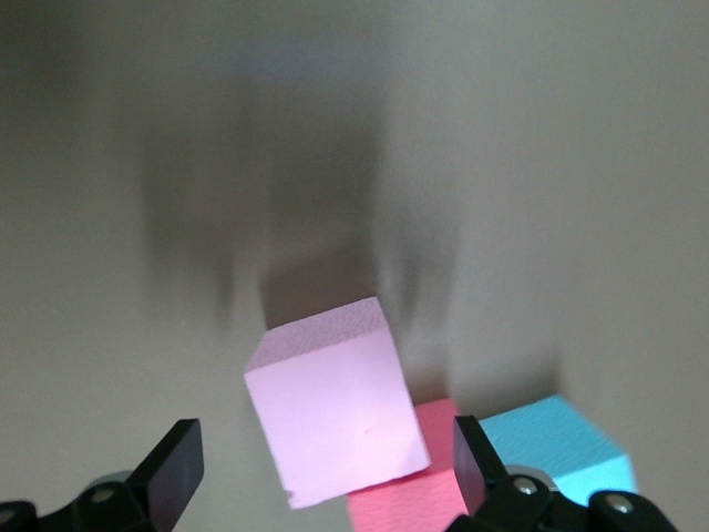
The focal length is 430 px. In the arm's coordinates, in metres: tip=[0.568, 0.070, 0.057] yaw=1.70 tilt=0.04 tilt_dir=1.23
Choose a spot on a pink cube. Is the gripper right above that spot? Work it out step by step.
Pink cube: pixel (336, 400)
Where the gripper would land: (329, 416)
Gap right in the picture ~ 0.003 m
Gap up in the picture ~ 0.007 m
Picture right, in the arm's axes = (cos(yaw), sin(yaw)) = (cos(1.70), sin(1.70)) = (-0.129, 0.992)
Picture up, in the arm's axes = (-sin(yaw), cos(yaw)) = (-0.992, -0.129)
Move = gap right * picture right + gap up * picture up = 0.003 * (-0.129, 0.992) + 0.007 * (-0.992, -0.129) = (-0.007, 0.002) m
Target = tip + move = (0.568, 0.070) + (-0.007, 0.002) = (0.561, 0.072) m
Distance to move = sqrt((-0.007)**2 + 0.002**2) = 0.007 m
Lined up (within 0.02 m)? 0.007 < 0.02, so yes
